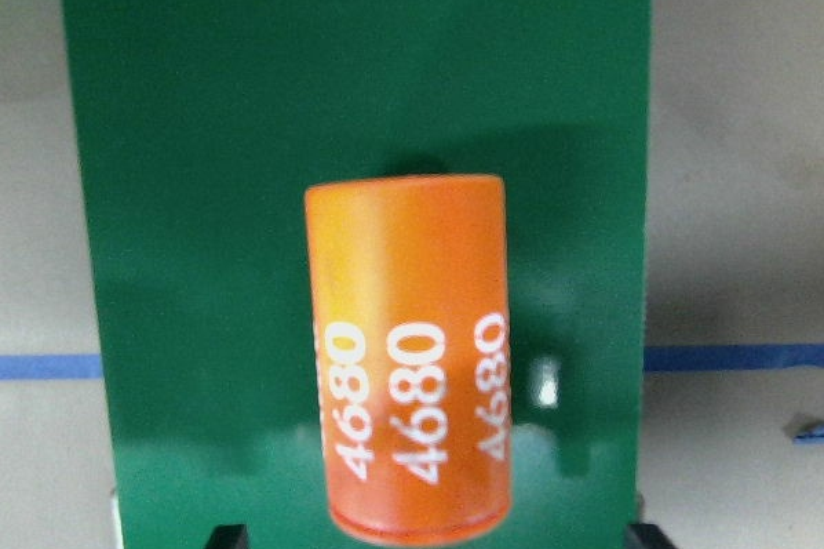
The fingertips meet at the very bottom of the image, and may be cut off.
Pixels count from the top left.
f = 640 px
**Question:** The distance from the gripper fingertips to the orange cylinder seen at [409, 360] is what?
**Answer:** Estimated at 52 millimeters.

